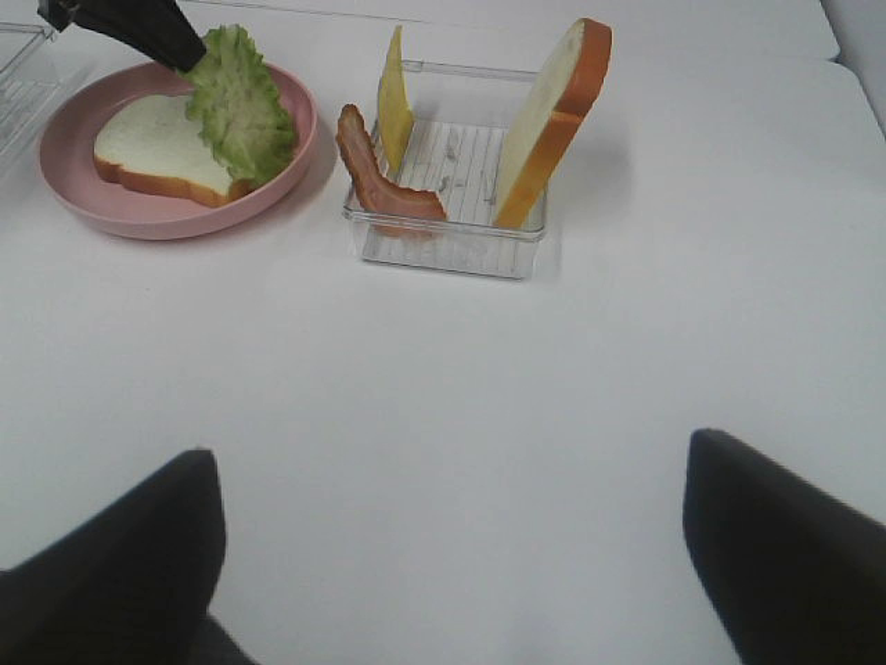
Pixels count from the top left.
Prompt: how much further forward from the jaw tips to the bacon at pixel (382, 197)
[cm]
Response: Around 36.2 cm forward.

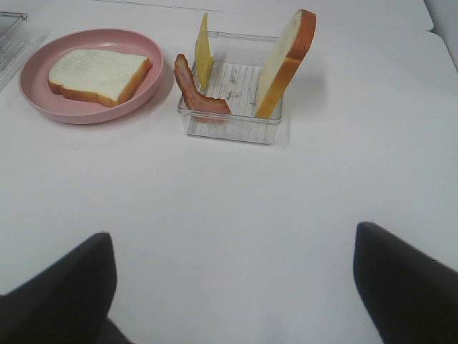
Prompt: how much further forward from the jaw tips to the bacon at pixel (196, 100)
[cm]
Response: Around 36.2 cm forward.

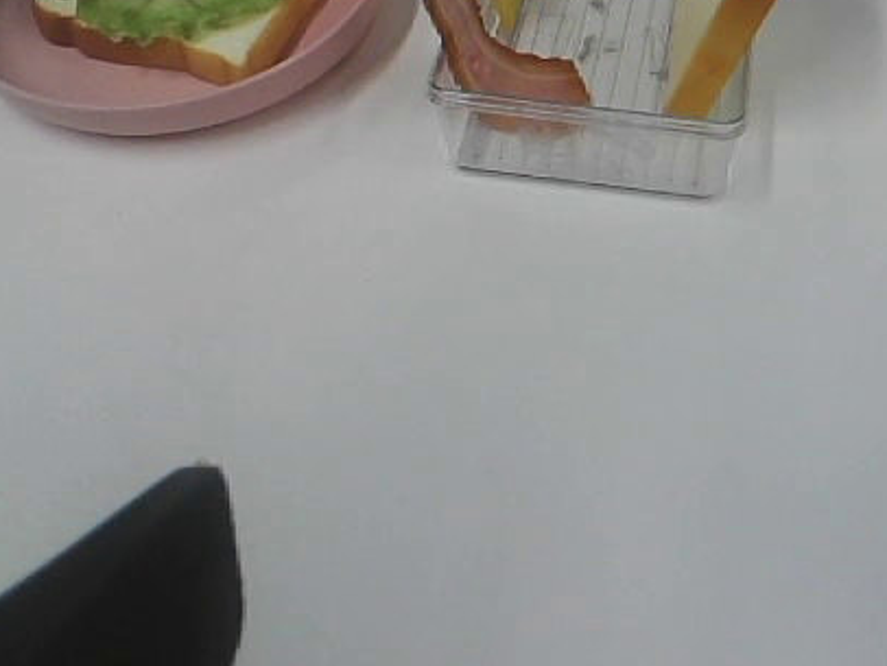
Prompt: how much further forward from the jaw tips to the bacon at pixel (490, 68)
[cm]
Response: Around 36.2 cm forward.

